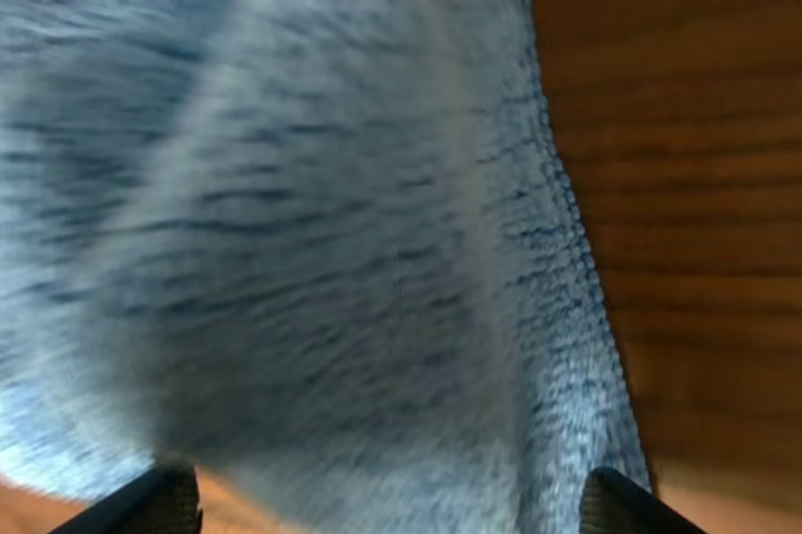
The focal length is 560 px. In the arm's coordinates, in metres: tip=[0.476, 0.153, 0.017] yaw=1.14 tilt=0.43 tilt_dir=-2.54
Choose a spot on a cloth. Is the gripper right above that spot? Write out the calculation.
Cloth: pixel (219, 249)
Where the gripper would land: (432, 443)
Gap right in the image ~ -0.050 m
Gap up in the image ~ 0.040 m
Image right, in the arm's axes = (cos(yaw), sin(yaw)) = (cos(1.14), sin(1.14)) = (0.418, 0.909)
Image up, in the arm's axes = (-sin(yaw), cos(yaw)) = (-0.909, 0.418)
Move = gap right * image right + gap up * image up = -0.050 * (0.418, 0.909) + 0.040 * (-0.909, 0.418) = (-0.057, -0.029) m
Target = tip + move = (0.476, 0.153) + (-0.057, -0.029) = (0.419, 0.124) m
Distance to move = sqrt((-0.057)**2 + (-0.029)**2) = 0.064 m
Lined up (within 0.02 m)? 0.064 >= 0.02, so no
